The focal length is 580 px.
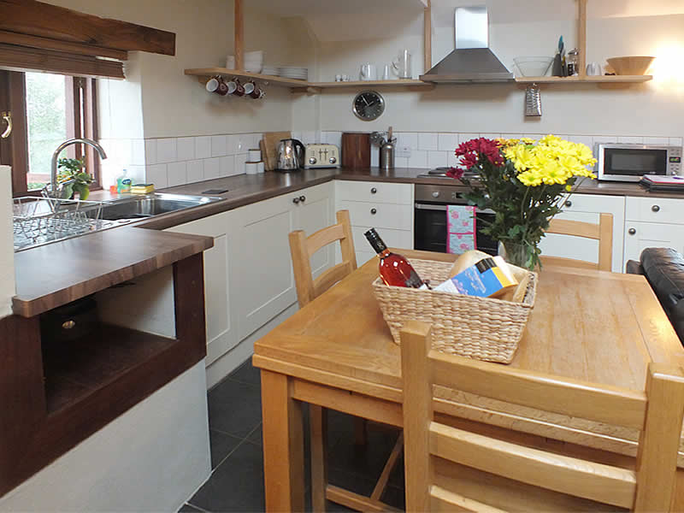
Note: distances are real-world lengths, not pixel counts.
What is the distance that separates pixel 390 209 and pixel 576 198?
1.15m

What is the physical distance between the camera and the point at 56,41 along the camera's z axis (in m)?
2.33

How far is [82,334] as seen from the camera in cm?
185

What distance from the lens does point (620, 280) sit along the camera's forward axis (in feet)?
5.88

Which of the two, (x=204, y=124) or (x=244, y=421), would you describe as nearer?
(x=244, y=421)

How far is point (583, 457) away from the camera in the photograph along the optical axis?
104 centimetres

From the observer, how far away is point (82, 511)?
1.50m

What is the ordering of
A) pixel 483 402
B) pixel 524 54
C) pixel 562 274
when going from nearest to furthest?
pixel 483 402 < pixel 562 274 < pixel 524 54

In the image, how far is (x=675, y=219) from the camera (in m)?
3.20

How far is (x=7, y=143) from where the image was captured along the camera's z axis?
245 cm

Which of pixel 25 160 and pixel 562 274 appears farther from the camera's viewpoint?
pixel 25 160

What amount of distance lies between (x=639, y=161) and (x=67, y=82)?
3237 millimetres

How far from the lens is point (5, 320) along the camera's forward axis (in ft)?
4.02

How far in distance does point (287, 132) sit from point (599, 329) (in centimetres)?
335

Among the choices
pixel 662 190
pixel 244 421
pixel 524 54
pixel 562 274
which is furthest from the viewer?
pixel 524 54

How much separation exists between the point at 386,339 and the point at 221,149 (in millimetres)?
2582

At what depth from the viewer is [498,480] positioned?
1095 millimetres

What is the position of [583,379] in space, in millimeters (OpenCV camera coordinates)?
(459, 233, 1100)

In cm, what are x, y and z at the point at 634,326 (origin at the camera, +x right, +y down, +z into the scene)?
(70, 17, 139)

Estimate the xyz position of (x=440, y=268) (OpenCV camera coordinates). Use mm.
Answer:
(265, 33, 1556)

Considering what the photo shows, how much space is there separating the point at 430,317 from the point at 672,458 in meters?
0.52

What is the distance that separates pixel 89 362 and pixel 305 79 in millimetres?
2879
